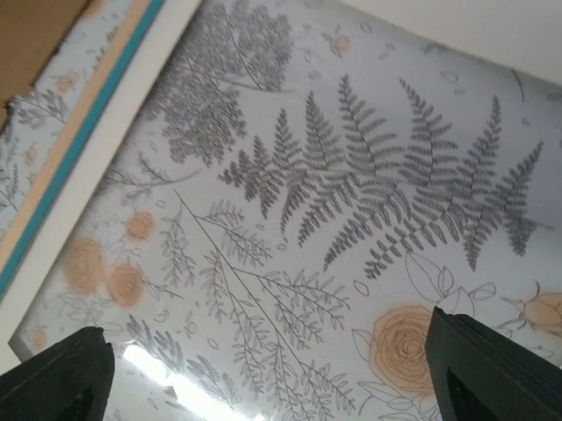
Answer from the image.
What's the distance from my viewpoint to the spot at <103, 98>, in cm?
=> Roughly 24.4 cm.
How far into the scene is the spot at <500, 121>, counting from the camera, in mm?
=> Roughly 174 mm.
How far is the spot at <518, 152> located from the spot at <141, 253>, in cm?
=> Roughly 21.1 cm.
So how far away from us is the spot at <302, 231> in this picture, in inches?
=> Roughly 7.9 in.
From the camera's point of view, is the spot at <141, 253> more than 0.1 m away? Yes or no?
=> Yes.
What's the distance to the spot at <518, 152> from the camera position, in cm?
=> Roughly 17.0 cm.
